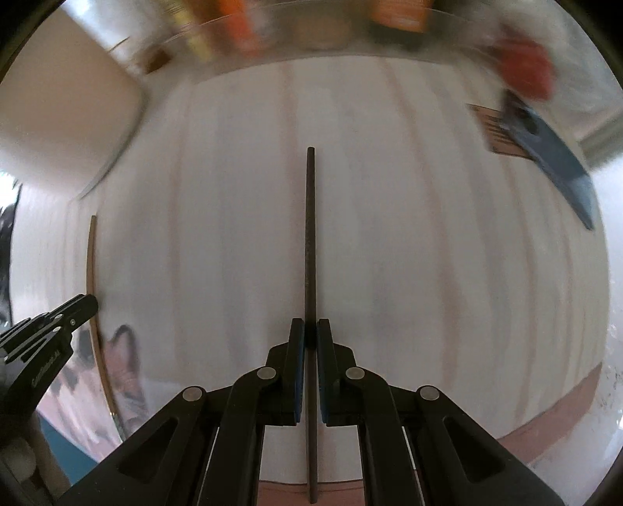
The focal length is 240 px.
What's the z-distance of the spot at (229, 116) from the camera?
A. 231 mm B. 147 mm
B
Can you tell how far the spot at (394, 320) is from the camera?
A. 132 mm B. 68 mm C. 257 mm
A
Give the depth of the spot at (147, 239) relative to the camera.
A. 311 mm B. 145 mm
B
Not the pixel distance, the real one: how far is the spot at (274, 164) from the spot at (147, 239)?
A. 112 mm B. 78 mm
A
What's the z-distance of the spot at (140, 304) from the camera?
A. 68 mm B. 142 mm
B
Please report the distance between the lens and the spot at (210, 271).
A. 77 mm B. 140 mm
B
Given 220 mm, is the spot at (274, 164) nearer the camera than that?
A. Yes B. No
A
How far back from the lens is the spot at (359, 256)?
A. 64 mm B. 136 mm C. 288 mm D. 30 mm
B
